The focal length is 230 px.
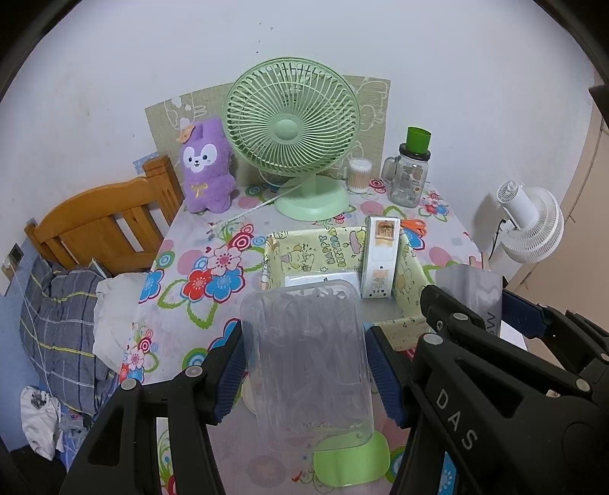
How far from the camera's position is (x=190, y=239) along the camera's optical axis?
46.3 centimetres

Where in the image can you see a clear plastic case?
(308,365)

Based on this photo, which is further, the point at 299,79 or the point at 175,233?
the point at 175,233

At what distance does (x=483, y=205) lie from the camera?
67.9 centimetres

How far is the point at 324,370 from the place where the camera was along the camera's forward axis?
9.8cm

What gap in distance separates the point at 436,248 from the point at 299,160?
313 millimetres

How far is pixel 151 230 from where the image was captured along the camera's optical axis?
62.6 centimetres

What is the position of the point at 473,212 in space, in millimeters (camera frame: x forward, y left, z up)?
(708, -631, 204)

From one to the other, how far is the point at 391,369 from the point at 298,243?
266 mm

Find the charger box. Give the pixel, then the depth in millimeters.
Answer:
(472, 293), 101 millimeters

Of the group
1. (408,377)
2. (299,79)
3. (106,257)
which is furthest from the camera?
(106,257)

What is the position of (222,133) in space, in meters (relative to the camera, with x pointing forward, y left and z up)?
(0.439, 0.189, 0.299)

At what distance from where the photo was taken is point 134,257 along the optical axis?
696mm

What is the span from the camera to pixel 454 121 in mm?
457

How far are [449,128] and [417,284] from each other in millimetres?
522

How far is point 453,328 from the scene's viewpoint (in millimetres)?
74

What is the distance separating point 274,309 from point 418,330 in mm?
197

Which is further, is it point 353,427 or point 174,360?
point 174,360

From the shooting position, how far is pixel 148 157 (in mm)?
472
